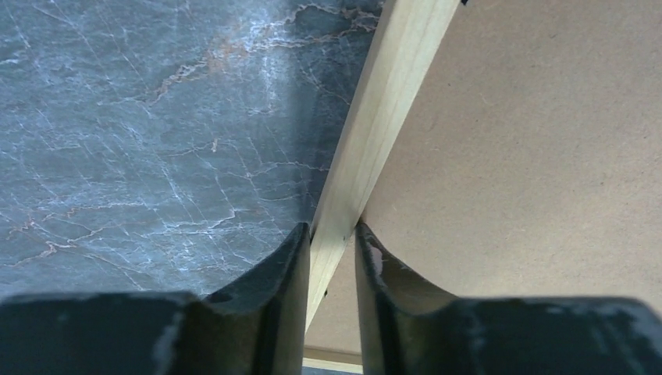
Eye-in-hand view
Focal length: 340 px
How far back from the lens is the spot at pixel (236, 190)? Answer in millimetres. It's roughly 146 mm from the lens.
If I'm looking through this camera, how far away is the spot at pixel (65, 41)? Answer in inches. Around 4.1 in.
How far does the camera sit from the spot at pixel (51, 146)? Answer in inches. It's 5.2 in away.
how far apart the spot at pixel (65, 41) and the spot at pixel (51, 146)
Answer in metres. Just about 0.049 m.
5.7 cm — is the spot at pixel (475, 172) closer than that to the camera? no
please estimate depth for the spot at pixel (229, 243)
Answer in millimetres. Estimated at 171 mm.
